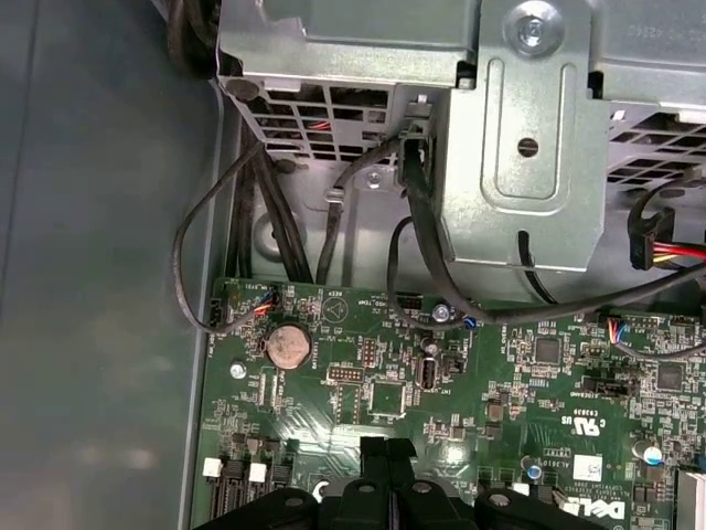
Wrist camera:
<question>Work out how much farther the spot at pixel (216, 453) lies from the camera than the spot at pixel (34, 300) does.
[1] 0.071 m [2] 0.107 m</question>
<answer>[2]</answer>
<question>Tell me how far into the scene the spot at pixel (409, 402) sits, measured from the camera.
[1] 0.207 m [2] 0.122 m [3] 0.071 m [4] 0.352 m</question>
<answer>[1]</answer>
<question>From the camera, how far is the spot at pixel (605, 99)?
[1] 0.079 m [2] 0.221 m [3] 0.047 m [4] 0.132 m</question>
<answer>[4]</answer>
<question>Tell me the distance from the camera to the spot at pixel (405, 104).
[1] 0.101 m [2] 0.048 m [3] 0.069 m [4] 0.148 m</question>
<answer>[4]</answer>
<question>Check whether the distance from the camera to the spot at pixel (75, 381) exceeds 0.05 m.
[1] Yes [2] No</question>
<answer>[1]</answer>
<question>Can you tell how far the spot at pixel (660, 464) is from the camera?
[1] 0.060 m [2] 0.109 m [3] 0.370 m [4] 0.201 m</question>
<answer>[4]</answer>
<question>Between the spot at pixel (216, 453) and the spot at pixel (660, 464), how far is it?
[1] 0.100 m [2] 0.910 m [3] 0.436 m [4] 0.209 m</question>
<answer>[4]</answer>
